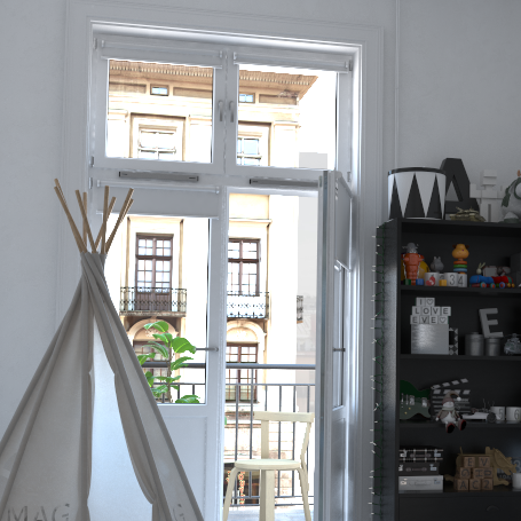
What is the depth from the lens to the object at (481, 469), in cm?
475.5
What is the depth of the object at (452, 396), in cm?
477.8
